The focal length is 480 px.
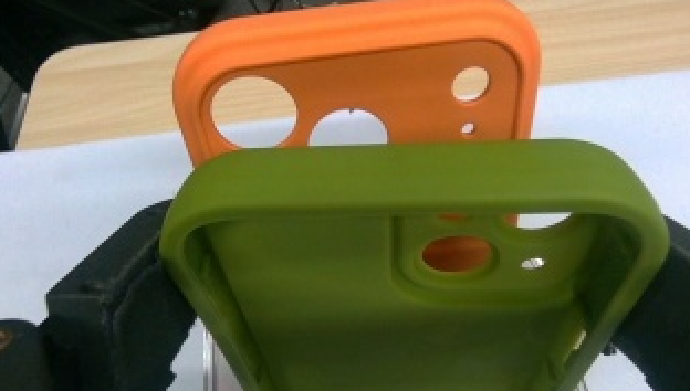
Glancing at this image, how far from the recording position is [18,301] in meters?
0.226

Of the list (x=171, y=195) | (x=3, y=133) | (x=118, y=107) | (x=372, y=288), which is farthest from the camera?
(x=3, y=133)

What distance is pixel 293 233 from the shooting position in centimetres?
7.8

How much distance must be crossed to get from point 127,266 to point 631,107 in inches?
10.45

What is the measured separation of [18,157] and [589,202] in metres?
0.291

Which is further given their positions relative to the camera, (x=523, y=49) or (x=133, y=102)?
(x=133, y=102)

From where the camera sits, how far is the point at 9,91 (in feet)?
3.782

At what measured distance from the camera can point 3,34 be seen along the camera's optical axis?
3.401 feet

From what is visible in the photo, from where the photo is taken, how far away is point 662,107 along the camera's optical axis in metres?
0.251

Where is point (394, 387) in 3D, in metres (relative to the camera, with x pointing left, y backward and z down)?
(-0.012, -0.114, 0.046)

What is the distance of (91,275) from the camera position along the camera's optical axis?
2.66 inches

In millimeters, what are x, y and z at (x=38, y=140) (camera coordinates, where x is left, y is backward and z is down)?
(189, -296, -34)

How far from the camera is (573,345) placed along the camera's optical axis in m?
0.089

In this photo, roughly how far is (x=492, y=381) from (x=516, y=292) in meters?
0.032

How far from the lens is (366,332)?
96mm

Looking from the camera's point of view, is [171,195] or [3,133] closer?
[171,195]

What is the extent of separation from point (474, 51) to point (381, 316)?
5.3 centimetres

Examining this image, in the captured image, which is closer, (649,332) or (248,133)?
(649,332)

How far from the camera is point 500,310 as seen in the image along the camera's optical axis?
0.294 feet

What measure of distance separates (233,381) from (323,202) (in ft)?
0.539

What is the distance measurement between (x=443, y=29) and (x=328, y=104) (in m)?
0.026

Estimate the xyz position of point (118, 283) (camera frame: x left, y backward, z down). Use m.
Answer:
(0.031, -0.066, 0.012)

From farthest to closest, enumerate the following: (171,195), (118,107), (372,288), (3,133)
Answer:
(3,133)
(118,107)
(171,195)
(372,288)
